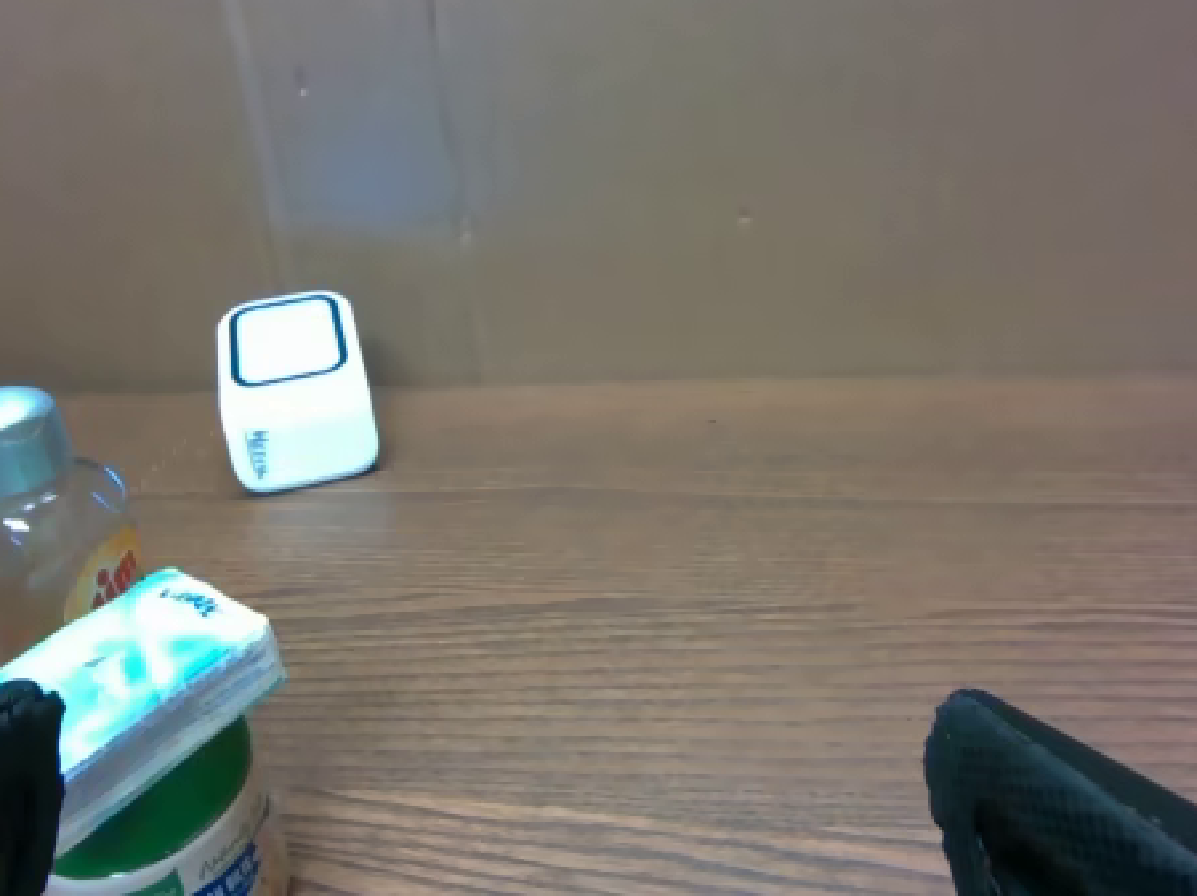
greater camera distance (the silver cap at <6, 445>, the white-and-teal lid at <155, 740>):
the silver cap
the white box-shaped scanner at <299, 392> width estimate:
0.089 m
